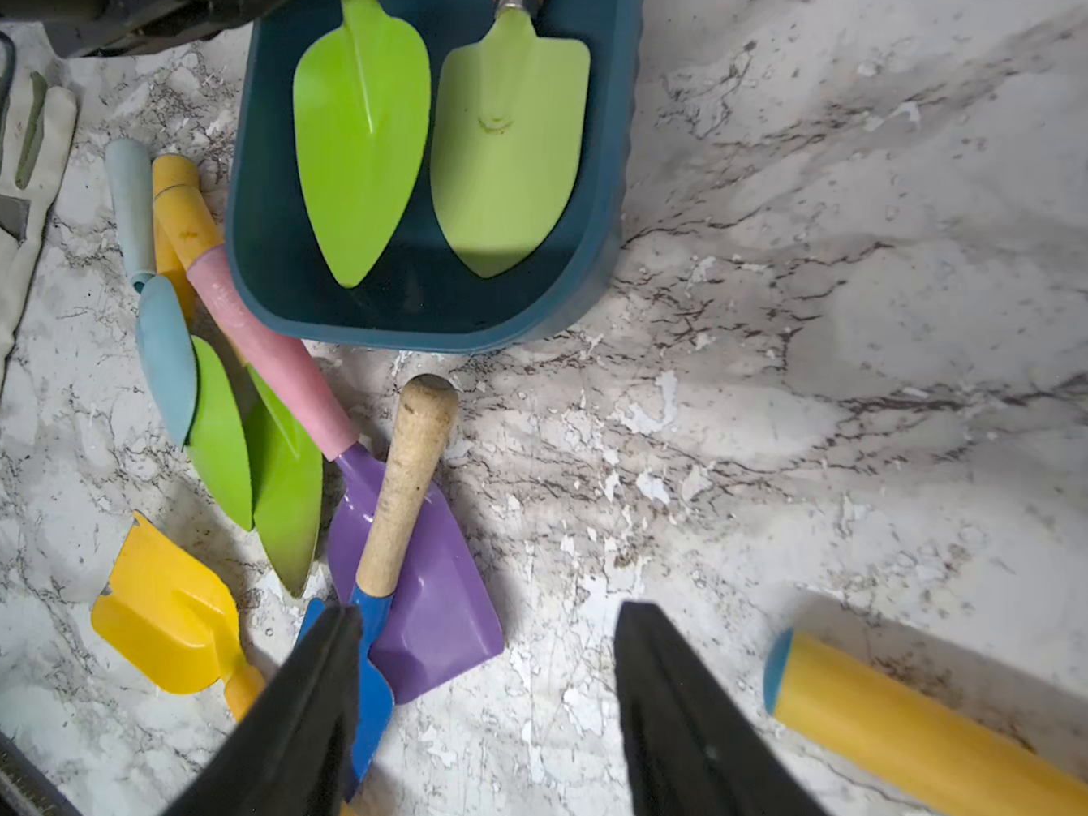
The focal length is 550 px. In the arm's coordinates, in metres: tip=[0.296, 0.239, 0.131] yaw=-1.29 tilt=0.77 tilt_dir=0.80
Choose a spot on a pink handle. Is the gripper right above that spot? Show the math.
Pink handle: pixel (277, 357)
Spot straight below the gripper: (622, 536)
Error right in the picture ≈ -0.130 m
Error up in the picture ≈ 0.065 m
Picture right, in the arm's axes = (cos(yaw), sin(yaw)) = (cos(-1.29), sin(-1.29)) = (0.277, -0.961)
Picture up, in the arm's axes = (-sin(yaw), cos(yaw)) = (0.961, 0.277)
Move = error right × picture right + error up × picture up = -0.130 × (0.277, -0.961) + 0.065 × (0.961, 0.277) = (0.026, 0.143) m
Goal = tip + move = (0.296, 0.239) + (0.026, 0.143) = (0.322, 0.382) m
Distance to move = √(0.026² + 0.143²) = 0.145 m
Lined up (within 0.02 m)? 0.145 ≥ 0.02, so no
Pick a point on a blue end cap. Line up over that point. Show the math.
Blue end cap: pixel (786, 641)
Spot straight below the gripper: (622, 536)
Error right in the picture ≈ 0.051 m
Error up in the picture ≈ -0.022 m
Picture right, in the arm's axes = (cos(yaw), sin(yaw)) = (cos(-1.29), sin(-1.29)) = (0.277, -0.961)
Picture up, in the arm's axes = (-sin(yaw), cos(yaw)) = (0.961, 0.277)
Move = error right × picture right + error up × picture up = 0.051 × (0.277, -0.961) + (-0.022) × (0.961, 0.277) = (-0.007, -0.055) m
Goal = tip + move = (0.296, 0.239) + (-0.007, -0.055) = (0.289, 0.184) m
Distance to move = √((-0.007)² + (-0.055)²) = 0.055 m
Lined up to begin with (within 0.02 m)? 0.055 ≥ 0.02, so no
